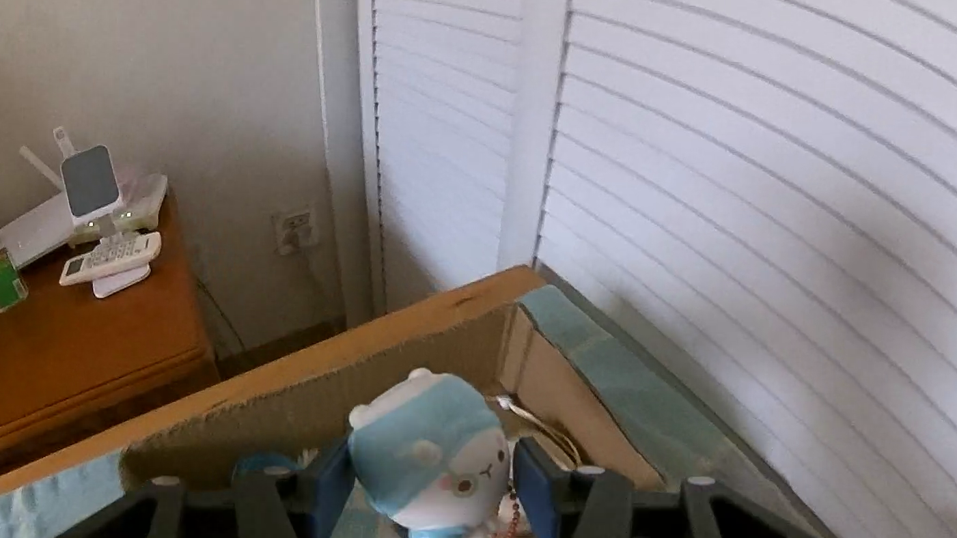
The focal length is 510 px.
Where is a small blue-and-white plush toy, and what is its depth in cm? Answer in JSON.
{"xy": [427, 442], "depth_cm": 12.7}
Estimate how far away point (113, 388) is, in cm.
40.1
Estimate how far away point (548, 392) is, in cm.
27.8
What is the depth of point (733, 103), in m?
0.236
